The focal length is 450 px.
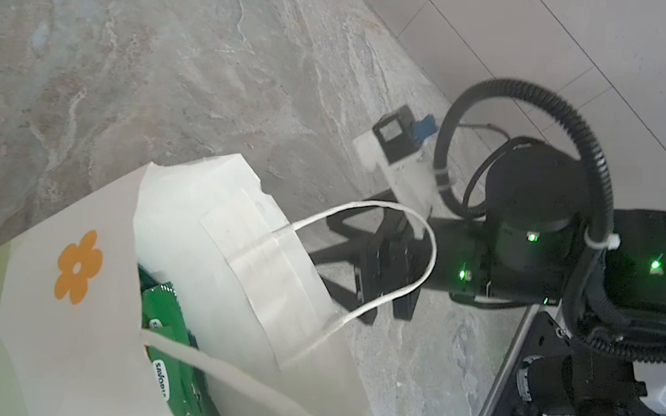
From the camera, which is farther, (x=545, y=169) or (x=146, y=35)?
(x=146, y=35)

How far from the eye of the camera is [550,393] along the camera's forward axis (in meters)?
0.540

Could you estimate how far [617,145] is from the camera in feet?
2.137

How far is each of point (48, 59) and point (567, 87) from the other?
660 mm

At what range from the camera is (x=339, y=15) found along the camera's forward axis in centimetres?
66.0

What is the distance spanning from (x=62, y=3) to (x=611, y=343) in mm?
572

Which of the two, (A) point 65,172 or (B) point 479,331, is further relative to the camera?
(B) point 479,331

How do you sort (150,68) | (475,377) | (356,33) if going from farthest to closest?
(356,33), (475,377), (150,68)

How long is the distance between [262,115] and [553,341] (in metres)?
0.475

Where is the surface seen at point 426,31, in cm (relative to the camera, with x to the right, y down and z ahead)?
(15.1, -27.1, 71.4)

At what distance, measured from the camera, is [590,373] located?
0.493m

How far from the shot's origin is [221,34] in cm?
54.1

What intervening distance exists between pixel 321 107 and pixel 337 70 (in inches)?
2.86

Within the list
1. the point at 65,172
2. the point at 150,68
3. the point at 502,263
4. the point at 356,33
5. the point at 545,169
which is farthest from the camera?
the point at 356,33

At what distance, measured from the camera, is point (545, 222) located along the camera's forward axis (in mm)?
275

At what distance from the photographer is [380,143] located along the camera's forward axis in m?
0.354

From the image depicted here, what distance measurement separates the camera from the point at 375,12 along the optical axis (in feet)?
2.453

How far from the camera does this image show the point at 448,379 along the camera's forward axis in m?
0.538

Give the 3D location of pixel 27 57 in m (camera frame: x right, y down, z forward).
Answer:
(-0.299, -0.139, 0.421)

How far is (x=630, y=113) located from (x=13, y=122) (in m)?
0.739

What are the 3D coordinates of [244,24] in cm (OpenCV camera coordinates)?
(-11.7, -22.5, 56.4)

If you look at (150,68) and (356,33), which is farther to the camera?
(356,33)

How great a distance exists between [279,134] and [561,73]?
420 millimetres
